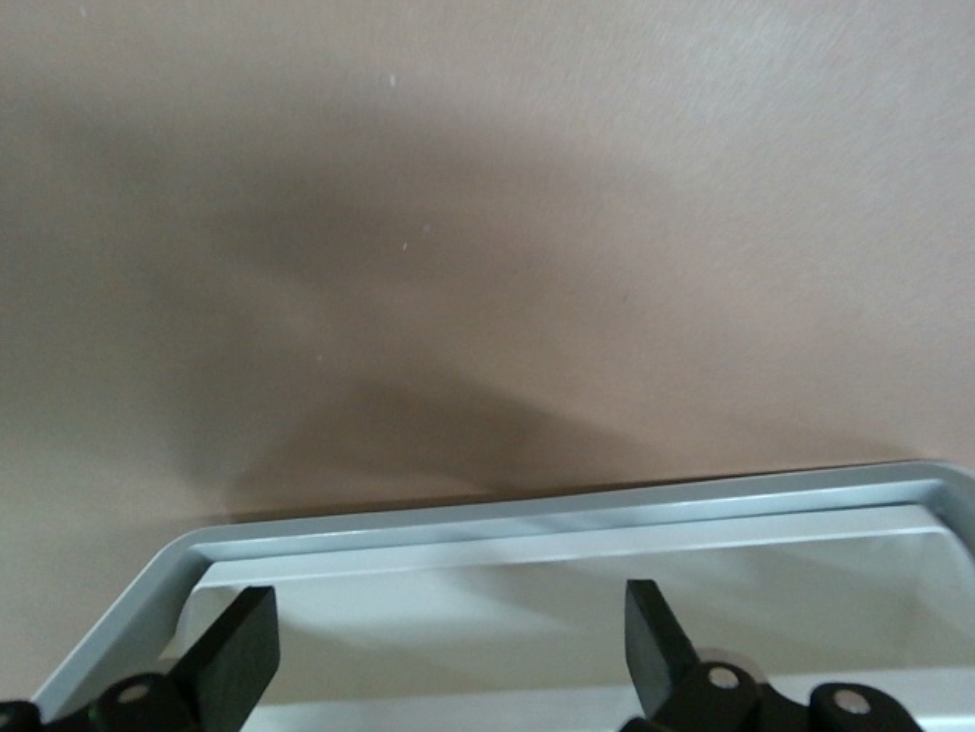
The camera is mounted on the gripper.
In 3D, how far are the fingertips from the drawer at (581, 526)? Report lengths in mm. 52 mm
